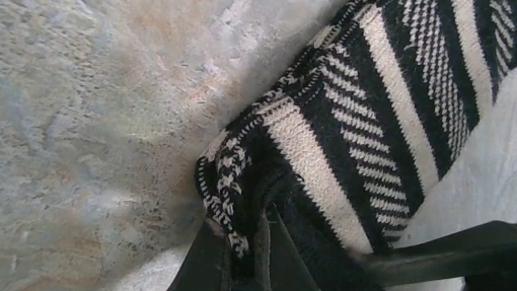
Measured left/right from the fingertips, the sock sits 4 cm right.
The along-axis distance from the fingertips to the sock works out to 3 cm.
Seen from the hand camera, aiming at the sock calls for a shift up.
